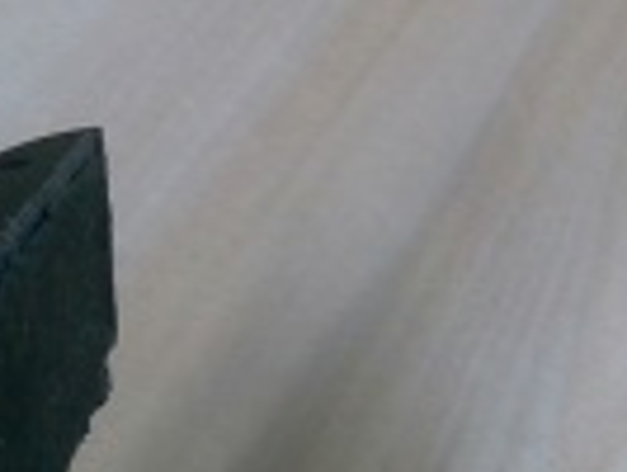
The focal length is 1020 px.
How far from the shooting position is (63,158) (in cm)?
8.7

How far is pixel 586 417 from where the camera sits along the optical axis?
150mm

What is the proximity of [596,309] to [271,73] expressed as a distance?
0.06 meters

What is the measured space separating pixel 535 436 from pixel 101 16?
0.09 metres

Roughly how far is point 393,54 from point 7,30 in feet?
0.20

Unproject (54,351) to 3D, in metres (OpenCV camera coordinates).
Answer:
(-0.021, 0.009, 0.085)

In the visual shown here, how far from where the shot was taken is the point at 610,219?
0.16m

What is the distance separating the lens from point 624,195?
0.537ft

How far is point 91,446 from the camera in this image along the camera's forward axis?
13.4 cm

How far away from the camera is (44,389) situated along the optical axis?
83mm

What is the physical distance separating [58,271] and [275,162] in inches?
2.80

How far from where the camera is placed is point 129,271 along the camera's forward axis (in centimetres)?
14.3

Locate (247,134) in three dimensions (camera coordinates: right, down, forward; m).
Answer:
(-0.010, -0.015, 0.153)

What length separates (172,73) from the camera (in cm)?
15.4

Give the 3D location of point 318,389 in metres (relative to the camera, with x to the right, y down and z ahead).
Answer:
(0.001, 0.021, 0.143)

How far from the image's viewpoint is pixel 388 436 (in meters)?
0.14

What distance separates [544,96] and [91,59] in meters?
0.07
